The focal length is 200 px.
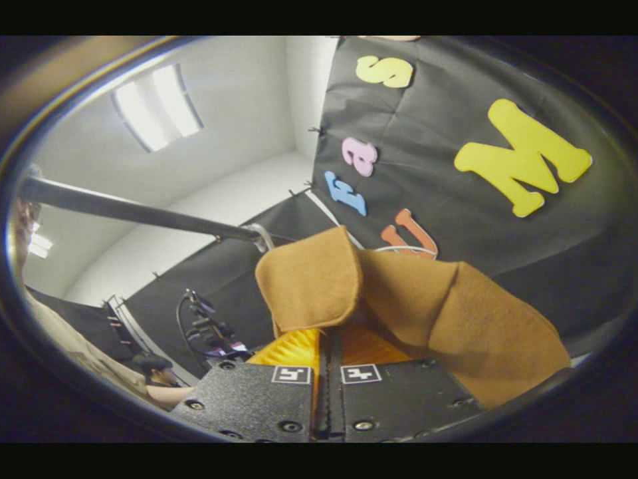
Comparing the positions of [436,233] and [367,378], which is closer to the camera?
[367,378]

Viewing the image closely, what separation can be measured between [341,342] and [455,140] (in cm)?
58.8

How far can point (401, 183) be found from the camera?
696 mm

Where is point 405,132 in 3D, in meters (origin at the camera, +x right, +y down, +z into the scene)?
(0.271, -0.400, 0.505)

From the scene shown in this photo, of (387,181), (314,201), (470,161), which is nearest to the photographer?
(470,161)

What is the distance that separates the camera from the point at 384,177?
756 millimetres

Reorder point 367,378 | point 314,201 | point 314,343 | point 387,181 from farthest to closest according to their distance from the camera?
point 314,201, point 387,181, point 314,343, point 367,378

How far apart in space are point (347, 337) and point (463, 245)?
693 mm

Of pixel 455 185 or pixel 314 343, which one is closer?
pixel 314 343

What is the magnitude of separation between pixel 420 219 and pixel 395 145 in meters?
0.341

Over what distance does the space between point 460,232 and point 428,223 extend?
5.89 inches

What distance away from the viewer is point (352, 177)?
0.942m

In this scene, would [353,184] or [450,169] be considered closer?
[450,169]

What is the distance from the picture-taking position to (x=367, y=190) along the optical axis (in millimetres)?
917

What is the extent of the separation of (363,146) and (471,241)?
58.3 cm

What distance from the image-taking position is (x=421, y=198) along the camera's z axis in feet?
2.143

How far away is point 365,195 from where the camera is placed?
956mm

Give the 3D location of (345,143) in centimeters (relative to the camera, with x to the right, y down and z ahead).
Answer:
(11.3, -49.5, 79.9)

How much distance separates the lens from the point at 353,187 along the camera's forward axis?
987mm

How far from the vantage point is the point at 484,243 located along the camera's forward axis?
48.4 cm

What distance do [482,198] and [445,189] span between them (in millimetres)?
140

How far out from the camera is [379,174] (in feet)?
2.534

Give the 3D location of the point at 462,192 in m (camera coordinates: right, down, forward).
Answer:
(0.432, -0.175, 0.470)
